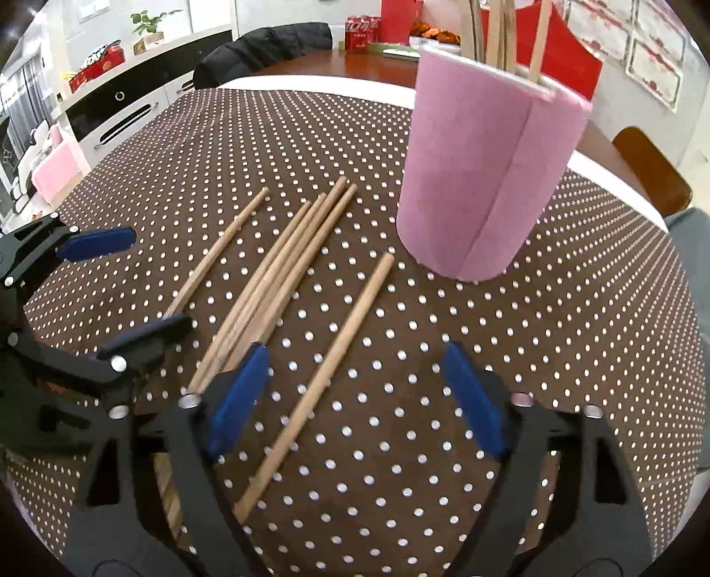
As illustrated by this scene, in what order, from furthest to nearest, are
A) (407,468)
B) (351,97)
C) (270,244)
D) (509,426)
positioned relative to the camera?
(351,97), (270,244), (407,468), (509,426)

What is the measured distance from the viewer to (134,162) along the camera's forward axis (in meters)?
0.23

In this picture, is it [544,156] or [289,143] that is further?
[289,143]

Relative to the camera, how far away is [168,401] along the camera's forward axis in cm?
10.1

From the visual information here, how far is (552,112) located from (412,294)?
0.11m

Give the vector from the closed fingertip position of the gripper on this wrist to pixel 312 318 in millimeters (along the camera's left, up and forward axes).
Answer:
(23, 15, 1)

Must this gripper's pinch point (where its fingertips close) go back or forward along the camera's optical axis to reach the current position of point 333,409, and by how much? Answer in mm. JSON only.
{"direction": "back", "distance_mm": 24}

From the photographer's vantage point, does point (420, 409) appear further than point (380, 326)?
No

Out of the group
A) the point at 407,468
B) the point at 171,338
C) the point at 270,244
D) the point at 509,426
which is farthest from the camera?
the point at 270,244

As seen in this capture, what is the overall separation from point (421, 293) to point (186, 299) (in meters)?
0.13

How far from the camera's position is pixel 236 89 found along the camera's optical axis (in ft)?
1.13

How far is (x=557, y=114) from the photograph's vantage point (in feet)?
0.20

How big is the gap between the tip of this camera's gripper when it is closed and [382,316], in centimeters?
2.0

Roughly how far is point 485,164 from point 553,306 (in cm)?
10.3

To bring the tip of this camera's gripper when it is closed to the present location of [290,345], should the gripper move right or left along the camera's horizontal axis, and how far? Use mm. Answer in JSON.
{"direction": "left", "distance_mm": 32}

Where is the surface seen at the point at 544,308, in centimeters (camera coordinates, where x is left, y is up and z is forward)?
(-11.1, -2.0, 13.3)

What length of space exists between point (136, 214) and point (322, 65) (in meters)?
0.48

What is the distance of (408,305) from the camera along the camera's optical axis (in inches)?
5.31

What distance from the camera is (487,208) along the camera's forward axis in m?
0.10

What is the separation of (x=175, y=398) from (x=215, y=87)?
0.67m

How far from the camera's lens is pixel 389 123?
0.835 feet

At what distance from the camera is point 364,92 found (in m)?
0.32

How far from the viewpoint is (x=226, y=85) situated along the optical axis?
382mm

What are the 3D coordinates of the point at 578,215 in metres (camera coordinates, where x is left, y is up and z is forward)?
(-0.204, 0.054, 0.187)

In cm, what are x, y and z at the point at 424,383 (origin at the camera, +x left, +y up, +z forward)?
(-3.0, -4.8, 11.2)

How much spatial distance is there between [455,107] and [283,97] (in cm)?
31.8

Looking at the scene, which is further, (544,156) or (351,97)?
(351,97)
